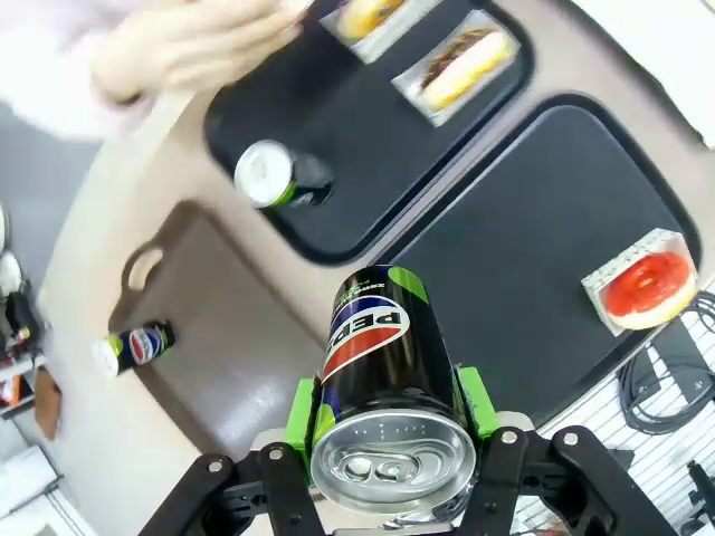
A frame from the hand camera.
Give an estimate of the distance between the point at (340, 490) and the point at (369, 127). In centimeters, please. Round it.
35 cm
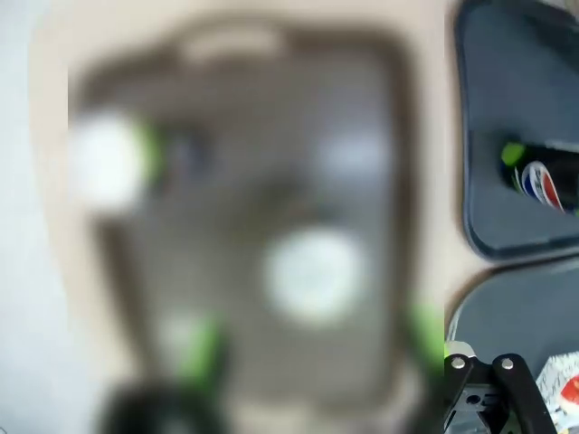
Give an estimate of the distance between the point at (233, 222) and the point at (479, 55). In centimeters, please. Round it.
29 cm
